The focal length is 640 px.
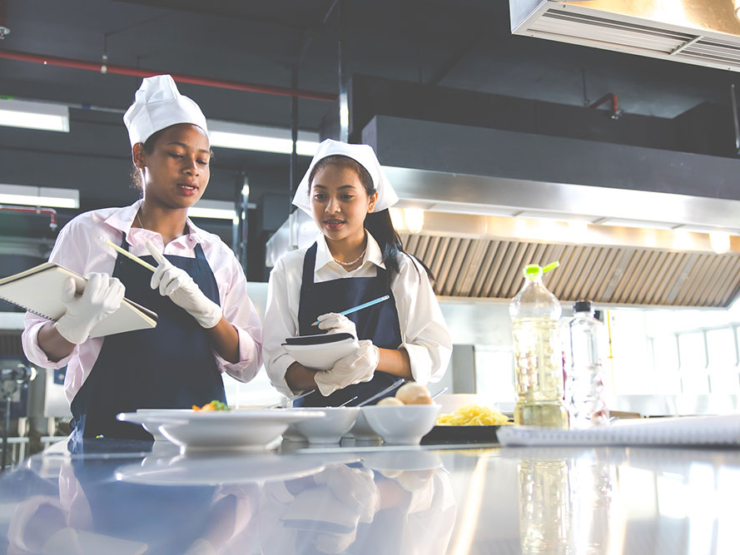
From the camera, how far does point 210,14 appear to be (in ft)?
13.6

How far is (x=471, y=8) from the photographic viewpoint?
13.4 feet

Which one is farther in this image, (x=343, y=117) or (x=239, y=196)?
(x=239, y=196)

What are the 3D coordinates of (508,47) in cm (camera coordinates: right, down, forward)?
(98, -163, 456)

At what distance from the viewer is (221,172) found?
23.2 feet

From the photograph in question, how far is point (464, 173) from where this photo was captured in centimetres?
291

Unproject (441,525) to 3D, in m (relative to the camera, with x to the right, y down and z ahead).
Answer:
(0.04, 0.15, 0.40)

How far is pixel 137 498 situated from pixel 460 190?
8.65 ft

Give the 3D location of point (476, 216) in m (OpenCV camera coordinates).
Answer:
(0.63, -0.36, 3.79)

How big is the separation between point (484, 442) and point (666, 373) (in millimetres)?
11301

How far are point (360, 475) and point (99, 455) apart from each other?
1.58 ft

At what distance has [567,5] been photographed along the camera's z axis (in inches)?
65.1

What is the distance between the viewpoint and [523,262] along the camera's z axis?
421 centimetres

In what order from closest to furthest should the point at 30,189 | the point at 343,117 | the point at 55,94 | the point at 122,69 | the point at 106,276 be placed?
the point at 106,276, the point at 343,117, the point at 122,69, the point at 55,94, the point at 30,189

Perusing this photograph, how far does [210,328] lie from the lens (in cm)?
166

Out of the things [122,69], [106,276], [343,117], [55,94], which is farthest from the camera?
[55,94]

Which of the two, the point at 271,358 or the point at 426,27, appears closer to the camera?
the point at 271,358

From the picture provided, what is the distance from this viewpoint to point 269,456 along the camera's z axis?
33.9 inches

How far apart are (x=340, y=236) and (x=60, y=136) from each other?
5449 mm

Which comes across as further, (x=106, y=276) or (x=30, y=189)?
(x=30, y=189)

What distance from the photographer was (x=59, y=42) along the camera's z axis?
448cm

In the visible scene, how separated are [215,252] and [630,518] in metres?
1.60

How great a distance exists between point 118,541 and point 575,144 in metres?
3.14
